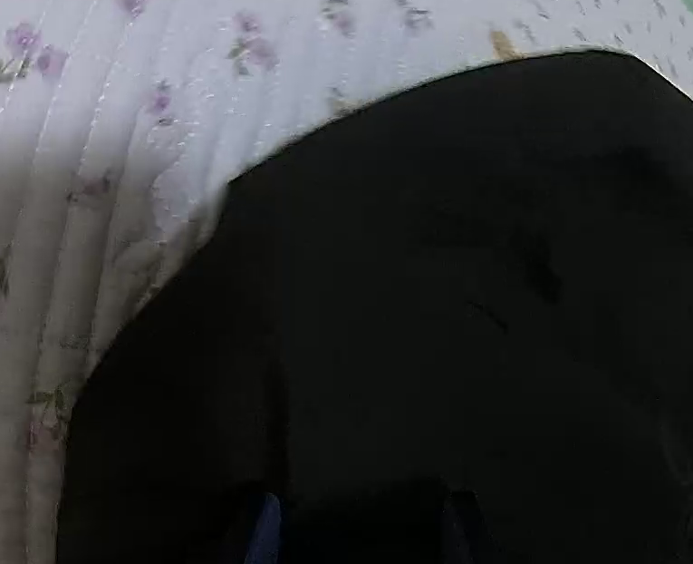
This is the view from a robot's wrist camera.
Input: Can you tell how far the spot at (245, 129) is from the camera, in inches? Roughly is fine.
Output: ~5 inches
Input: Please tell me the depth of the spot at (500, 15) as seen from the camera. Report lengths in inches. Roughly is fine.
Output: ~8 inches
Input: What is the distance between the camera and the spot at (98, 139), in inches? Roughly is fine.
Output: ~4 inches
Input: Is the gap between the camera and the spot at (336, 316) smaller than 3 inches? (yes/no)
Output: No
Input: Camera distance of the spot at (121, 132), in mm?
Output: ~114 millimetres
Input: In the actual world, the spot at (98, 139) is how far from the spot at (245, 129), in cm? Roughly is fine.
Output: ~4 centimetres
